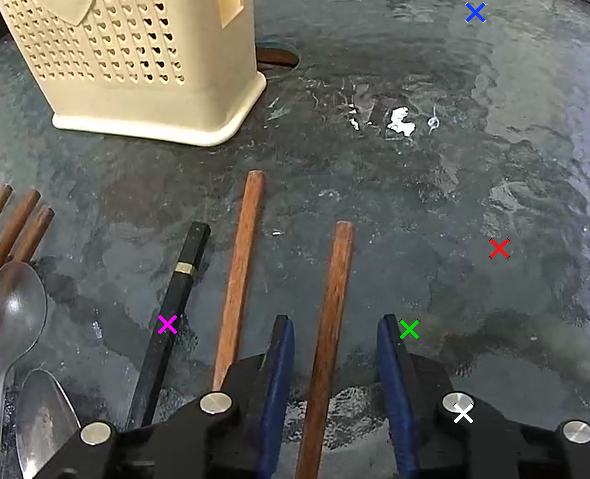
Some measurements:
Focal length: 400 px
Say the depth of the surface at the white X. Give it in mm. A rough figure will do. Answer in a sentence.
Looking through the camera, the surface at the white X is about 68 millimetres away.

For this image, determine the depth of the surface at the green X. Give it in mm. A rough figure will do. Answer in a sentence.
The surface at the green X lies at roughly 132 millimetres from the camera.

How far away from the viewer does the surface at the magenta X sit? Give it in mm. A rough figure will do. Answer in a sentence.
Relative to the camera, the surface at the magenta X sits at a depth of 137 millimetres.

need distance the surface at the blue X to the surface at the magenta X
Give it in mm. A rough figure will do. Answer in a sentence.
The surface at the blue X and the surface at the magenta X are 321 millimetres apart.

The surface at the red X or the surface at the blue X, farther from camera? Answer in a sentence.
Checking the surface at the red X against the surface at the blue X, the farther from the camera turns out to be the surface at the blue X.

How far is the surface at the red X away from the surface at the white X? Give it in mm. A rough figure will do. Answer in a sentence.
Taking depth into account, the surface at the red X and the surface at the white X are 98 millimetres apart.

